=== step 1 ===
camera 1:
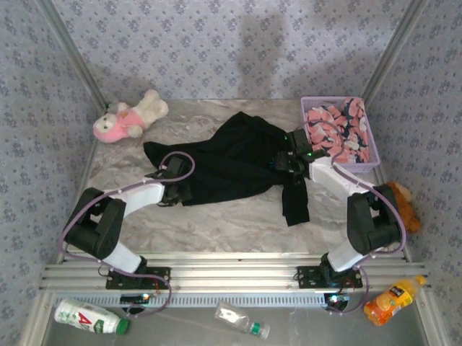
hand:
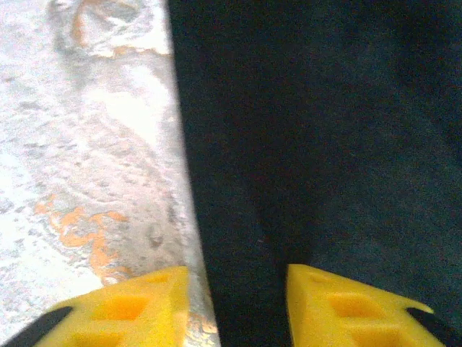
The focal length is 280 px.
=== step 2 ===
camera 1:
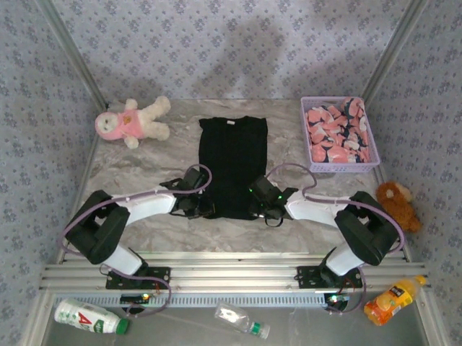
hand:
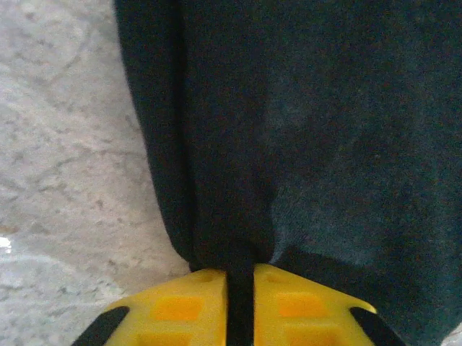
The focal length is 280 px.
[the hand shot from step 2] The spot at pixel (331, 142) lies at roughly 0.093m from the camera.
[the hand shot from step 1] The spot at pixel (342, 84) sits 0.091m from the camera.
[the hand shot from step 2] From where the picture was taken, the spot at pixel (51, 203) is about 0.068m away.
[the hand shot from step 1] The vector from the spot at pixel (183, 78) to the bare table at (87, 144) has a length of 0.035m.
